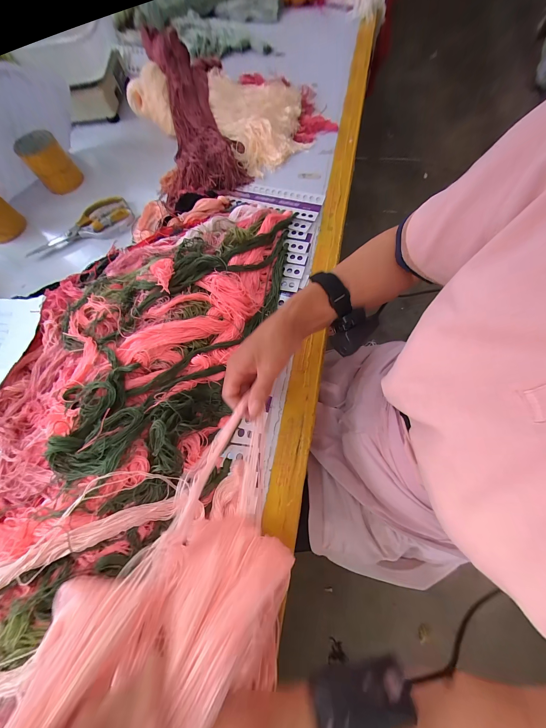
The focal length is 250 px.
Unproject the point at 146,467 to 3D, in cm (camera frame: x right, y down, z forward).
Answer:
(-14.7, 12.0, 28.5)

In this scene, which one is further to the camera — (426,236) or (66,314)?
(66,314)

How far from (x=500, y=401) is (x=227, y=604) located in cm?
24.8

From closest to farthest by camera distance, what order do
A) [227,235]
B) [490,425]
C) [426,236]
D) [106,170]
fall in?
[490,425], [426,236], [227,235], [106,170]

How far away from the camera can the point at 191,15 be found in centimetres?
93.3

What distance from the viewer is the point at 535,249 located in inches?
6.18

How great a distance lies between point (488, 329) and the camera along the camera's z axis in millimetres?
170

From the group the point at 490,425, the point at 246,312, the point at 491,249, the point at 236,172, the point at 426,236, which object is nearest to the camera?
the point at 490,425

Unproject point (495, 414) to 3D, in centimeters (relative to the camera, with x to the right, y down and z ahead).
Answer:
(14.6, 3.3, 16.1)

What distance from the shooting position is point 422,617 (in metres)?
0.766

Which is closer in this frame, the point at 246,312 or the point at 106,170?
the point at 246,312

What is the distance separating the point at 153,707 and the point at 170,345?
12.03 inches

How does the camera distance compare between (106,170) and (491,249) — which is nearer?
(491,249)

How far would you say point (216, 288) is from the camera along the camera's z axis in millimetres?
372

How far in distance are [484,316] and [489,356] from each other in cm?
3.0

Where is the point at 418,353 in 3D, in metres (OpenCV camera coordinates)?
(0.134, -0.010, 0.228)

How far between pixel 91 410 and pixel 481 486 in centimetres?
38.2

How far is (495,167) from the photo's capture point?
188mm

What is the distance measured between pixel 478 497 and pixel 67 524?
37.6 centimetres

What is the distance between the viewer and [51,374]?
1.171 ft

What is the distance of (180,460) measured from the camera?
0.291 meters

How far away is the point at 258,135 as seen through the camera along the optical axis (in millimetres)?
574

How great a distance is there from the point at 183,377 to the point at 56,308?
245 millimetres
